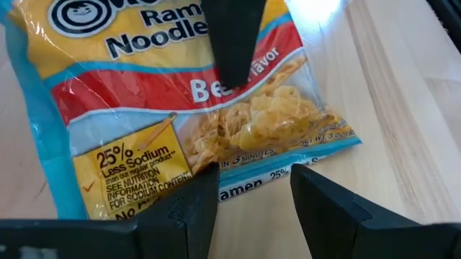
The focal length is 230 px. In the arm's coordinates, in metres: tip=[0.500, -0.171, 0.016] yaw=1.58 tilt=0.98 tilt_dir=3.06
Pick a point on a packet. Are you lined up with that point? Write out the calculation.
Packet: at (138, 117)
Where the gripper would land if lowered straight down: (252, 177)
Error right in the picture ≈ -0.050 m
Error up in the picture ≈ 0.007 m
Picture right, in the arm's axes = (cos(yaw), sin(yaw)) = (cos(1.58), sin(1.58)) = (-0.009, 1.000)
Picture up, in the arm's axes = (-sin(yaw), cos(yaw)) = (-1.000, -0.009)
Move = error right × picture right + error up × picture up = -0.050 × (-0.009, 1.000) + 0.007 × (-1.000, -0.009) = (-0.007, -0.050) m
Goal = tip + move = (0.500, -0.171) + (-0.007, -0.050) = (0.493, -0.221) m
Distance to move = √((-0.007)² + (-0.050)²) = 0.050 m
Lined up (within 0.02 m)? 0.050 ≥ 0.02, so no
